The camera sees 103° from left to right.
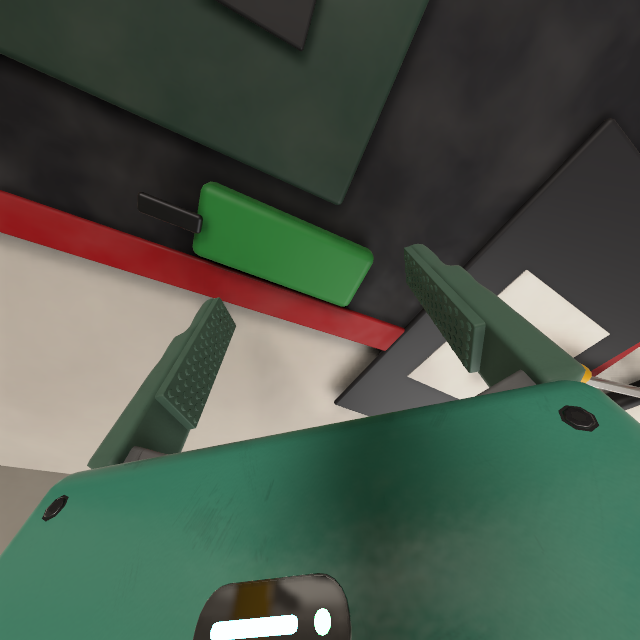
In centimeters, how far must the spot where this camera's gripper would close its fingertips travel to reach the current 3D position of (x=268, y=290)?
3.8

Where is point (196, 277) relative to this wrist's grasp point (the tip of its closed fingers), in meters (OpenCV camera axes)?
(-0.075, -0.010, 0.016)

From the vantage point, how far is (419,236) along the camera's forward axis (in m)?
0.155

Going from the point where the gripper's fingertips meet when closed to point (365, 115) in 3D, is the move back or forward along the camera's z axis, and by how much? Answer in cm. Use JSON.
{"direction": "back", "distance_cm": 3.0}

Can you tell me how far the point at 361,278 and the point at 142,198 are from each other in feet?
0.392

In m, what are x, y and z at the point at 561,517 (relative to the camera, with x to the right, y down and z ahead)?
(0.029, 0.024, 0.030)

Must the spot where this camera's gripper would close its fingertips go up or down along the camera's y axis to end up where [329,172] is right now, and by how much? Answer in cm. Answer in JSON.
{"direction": "up", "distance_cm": 5.8}

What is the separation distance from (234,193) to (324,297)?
2.96 inches

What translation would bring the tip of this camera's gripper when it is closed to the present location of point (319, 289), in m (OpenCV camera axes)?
(0.004, -0.002, 0.011)

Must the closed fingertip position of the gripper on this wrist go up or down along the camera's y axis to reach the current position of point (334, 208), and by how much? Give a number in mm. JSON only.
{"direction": "up", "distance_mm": 46}

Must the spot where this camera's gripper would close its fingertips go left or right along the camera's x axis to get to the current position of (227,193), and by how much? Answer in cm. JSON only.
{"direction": "left", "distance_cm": 4.2}

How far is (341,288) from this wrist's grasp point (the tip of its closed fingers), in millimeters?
21

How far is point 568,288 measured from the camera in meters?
0.174

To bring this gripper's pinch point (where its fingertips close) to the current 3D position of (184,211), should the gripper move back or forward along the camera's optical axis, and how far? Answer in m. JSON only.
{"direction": "back", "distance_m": 0.020}

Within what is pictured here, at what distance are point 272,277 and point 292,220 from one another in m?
0.035

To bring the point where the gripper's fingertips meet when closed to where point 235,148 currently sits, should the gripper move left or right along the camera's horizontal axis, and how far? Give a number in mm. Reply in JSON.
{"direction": "left", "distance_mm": 36}

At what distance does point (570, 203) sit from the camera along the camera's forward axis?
0.142 m

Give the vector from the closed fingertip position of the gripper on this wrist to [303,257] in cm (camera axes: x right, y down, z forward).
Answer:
(-0.5, -1.9, -0.1)

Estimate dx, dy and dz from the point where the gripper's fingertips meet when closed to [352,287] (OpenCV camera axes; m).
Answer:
(0.024, -0.003, 0.011)

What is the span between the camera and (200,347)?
11.6 cm
